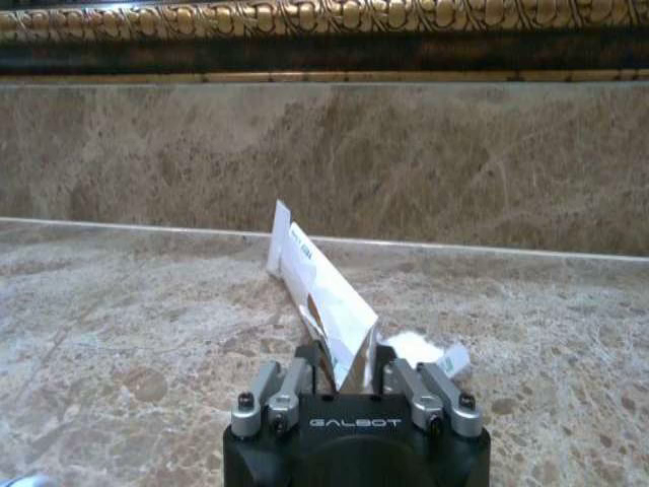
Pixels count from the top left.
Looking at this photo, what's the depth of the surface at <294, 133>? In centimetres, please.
Roughly 33.2 centimetres.
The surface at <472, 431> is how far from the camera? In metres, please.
Roughly 0.120 metres.
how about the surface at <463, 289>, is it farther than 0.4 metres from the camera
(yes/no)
No.
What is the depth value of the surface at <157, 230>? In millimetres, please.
Roughly 388 millimetres.
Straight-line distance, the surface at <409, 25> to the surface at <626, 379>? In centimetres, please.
Roughly 24.8 centimetres.
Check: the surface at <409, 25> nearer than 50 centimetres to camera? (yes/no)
Yes.
